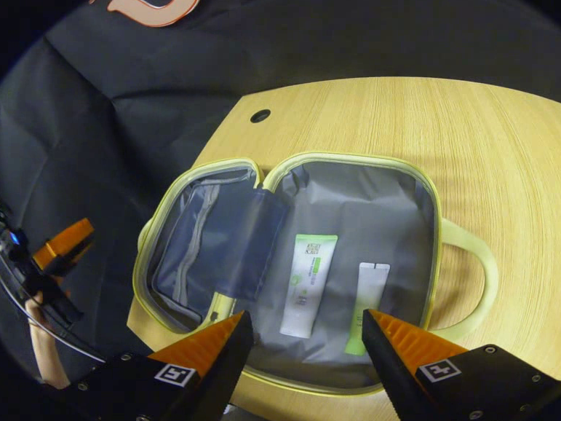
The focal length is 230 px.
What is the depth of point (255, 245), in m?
0.293
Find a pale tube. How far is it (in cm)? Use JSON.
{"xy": [313, 251], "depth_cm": 29.8}
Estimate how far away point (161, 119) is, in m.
0.604
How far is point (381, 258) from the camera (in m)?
0.270
